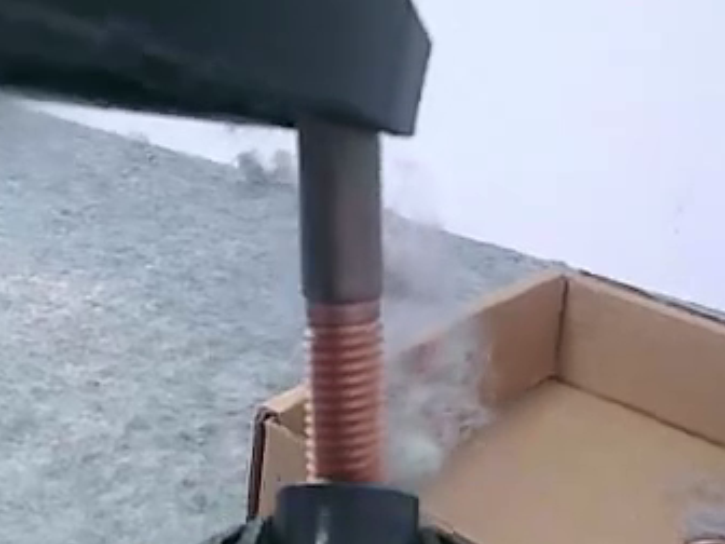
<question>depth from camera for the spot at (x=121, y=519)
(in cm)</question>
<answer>Roughly 25.6 cm.</answer>
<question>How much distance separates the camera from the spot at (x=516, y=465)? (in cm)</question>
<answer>Roughly 29.3 cm.</answer>
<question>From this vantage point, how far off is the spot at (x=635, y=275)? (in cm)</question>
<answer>About 44.4 cm from the camera.</answer>
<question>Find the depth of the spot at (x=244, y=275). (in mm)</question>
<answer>419 mm, roughly.</answer>
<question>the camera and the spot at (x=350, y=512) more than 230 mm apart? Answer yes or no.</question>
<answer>no</answer>
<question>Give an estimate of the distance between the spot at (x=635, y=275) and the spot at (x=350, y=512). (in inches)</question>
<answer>Somewhere around 13.9 in.</answer>
